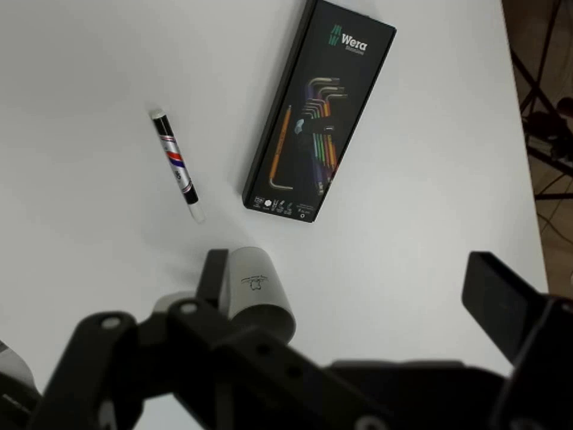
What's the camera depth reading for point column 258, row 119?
It's roughly 51.5 centimetres from the lens.
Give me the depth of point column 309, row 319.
Somewhere near 69.0 centimetres.
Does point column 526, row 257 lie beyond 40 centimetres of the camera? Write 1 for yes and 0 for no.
1
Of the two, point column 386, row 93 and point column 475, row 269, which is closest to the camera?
I'd say point column 475, row 269.
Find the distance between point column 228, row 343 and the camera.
Depth: 9.3 centimetres.
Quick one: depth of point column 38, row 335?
Maybe 60.7 centimetres.
